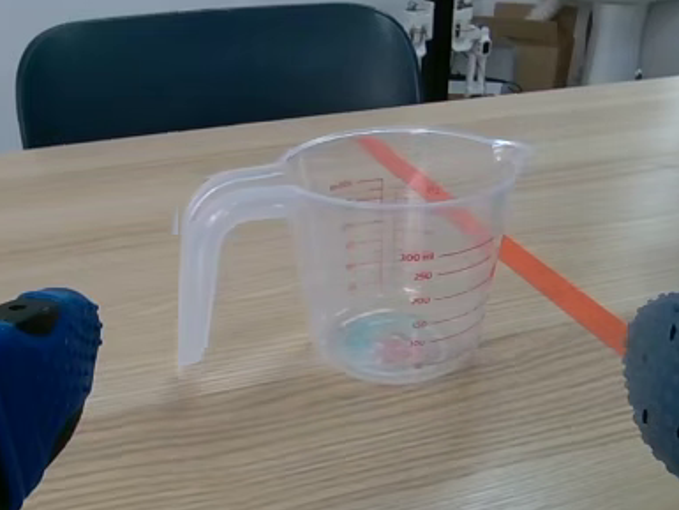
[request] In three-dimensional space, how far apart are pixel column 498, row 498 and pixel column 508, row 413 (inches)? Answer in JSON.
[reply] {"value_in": 1.9}
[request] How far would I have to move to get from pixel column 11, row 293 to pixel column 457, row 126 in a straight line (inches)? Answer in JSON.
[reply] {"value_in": 16.4}
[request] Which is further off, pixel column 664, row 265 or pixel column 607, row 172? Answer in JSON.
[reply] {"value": "pixel column 607, row 172"}
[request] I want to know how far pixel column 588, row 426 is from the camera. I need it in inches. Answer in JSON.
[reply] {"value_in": 10.5}
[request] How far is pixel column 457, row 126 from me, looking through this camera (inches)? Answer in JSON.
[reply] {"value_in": 25.2}
